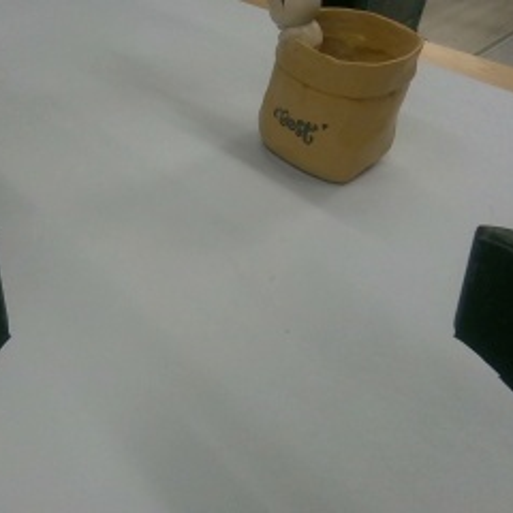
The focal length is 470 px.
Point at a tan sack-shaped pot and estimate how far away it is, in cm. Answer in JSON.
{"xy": [338, 84], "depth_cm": 24.3}
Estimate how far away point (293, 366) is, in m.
0.200
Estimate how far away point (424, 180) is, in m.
0.290
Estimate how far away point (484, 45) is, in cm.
210.0
